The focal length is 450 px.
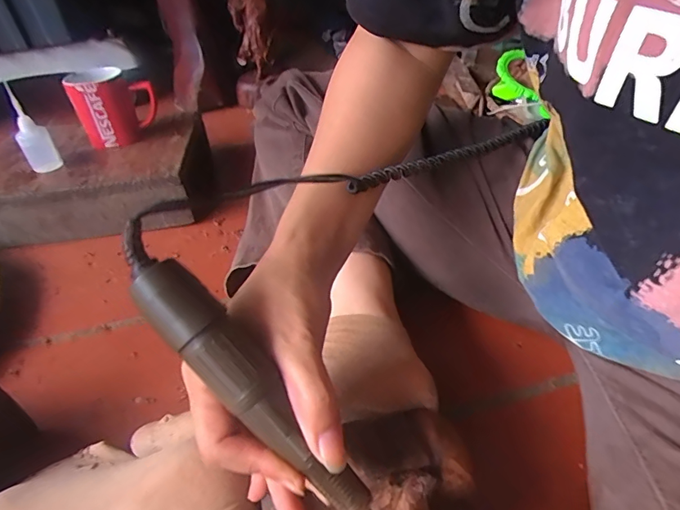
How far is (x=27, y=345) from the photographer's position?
1.479 feet

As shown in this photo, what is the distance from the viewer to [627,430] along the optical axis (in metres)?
0.247

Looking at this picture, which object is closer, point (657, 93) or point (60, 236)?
point (657, 93)

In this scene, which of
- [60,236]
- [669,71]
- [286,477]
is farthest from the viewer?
[60,236]

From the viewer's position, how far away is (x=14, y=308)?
1.545 feet

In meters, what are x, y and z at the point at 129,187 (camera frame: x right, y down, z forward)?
(-0.251, -0.081, 0.533)

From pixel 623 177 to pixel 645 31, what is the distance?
60mm

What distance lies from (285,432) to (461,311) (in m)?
0.299

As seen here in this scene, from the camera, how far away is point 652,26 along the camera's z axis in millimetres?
164

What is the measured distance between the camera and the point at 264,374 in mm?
195

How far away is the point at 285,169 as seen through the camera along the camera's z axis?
0.485 m

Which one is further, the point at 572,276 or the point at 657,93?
the point at 572,276

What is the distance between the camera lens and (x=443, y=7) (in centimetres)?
27.4

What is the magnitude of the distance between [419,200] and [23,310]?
42.7 cm

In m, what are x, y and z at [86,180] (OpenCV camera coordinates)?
(-0.311, -0.092, 0.551)

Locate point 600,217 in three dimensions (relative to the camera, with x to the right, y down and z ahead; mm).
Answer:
(125, -18, 215)

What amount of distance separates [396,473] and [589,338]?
14.6 cm

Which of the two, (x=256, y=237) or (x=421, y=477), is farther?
(x=256, y=237)

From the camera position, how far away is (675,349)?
201mm

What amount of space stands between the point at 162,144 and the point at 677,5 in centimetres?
59.6

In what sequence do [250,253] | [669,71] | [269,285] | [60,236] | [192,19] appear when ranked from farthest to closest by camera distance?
[192,19], [60,236], [250,253], [269,285], [669,71]

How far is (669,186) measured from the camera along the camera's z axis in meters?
0.186
